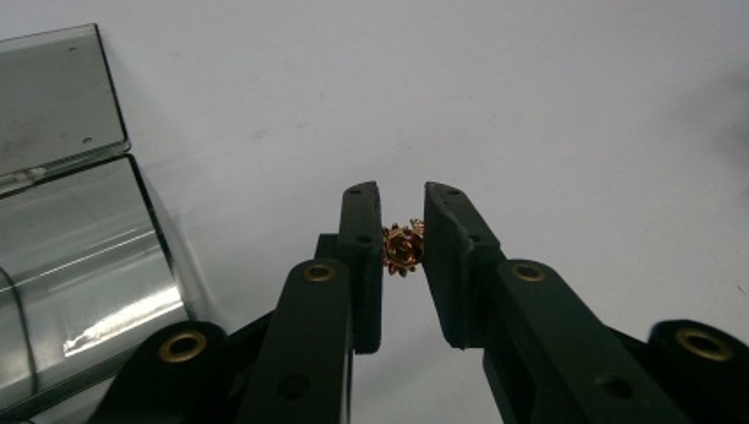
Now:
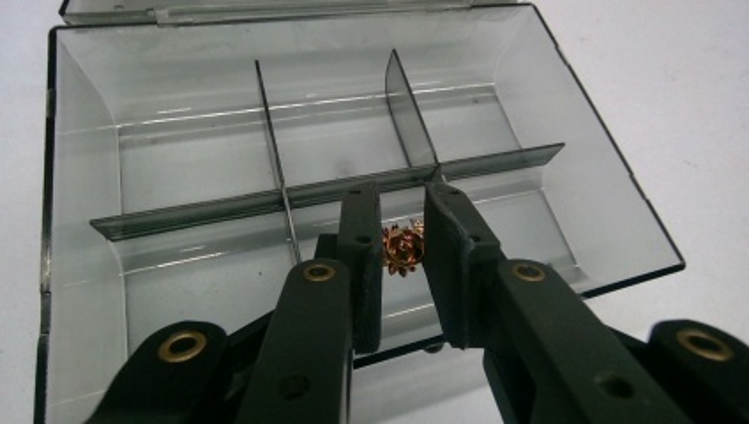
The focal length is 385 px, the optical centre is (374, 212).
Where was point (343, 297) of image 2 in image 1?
on the gripper
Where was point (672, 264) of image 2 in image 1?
out of view
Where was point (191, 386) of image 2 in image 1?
on the gripper
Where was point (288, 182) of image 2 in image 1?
out of view
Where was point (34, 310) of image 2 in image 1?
out of view
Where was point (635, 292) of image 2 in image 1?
out of view
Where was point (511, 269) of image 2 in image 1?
on the gripper
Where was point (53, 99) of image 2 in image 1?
out of view
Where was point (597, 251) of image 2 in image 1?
out of view
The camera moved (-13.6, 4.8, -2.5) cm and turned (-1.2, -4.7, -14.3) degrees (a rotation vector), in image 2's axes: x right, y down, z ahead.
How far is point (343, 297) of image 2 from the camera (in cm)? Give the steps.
Same point in image 1: it moves with the camera, so can't triangulate
Depth ≈ 6.8 cm
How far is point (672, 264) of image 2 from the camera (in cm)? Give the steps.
Same point in image 1: out of view, so can't triangulate
Depth ≈ 12.8 cm
